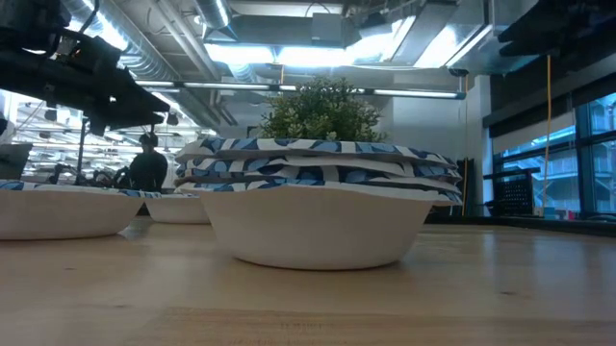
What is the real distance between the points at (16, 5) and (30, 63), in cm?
7.3
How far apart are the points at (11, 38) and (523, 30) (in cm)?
68.1
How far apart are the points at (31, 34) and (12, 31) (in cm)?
2.2
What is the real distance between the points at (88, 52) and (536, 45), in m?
0.647
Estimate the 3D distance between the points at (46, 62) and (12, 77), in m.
0.041
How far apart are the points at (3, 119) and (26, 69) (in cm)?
8.3
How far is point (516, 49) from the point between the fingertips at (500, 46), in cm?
2.6
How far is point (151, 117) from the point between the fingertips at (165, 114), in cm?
2.6
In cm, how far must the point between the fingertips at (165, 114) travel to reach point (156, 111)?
3.0
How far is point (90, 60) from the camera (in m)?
0.438
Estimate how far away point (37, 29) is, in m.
0.402
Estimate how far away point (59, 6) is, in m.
0.421
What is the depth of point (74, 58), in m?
0.429
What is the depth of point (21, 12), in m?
0.392
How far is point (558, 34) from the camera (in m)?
0.458
